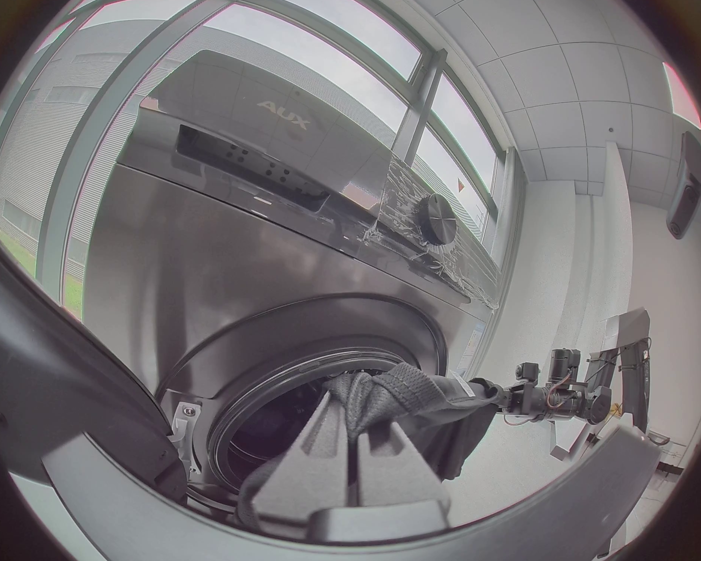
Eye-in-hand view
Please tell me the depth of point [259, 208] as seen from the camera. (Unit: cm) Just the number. 12.4
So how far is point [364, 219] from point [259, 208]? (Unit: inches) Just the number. 3.3
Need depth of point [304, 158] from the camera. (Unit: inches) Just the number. 4.9
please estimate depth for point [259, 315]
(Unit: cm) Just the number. 14.4
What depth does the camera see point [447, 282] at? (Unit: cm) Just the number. 24.4
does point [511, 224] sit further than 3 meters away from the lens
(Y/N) N
